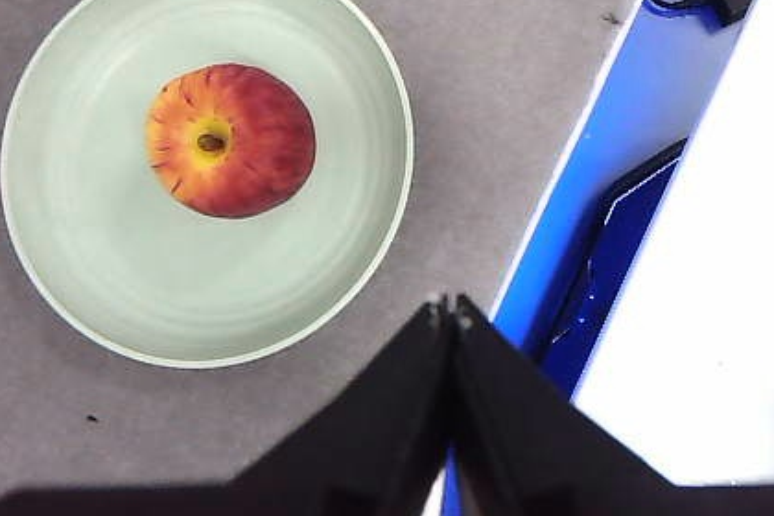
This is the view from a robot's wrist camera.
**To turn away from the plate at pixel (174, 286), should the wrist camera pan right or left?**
right

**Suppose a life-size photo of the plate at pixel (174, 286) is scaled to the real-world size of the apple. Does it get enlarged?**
no

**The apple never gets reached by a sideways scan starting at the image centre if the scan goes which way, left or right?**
right

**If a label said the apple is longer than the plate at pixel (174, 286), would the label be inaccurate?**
yes

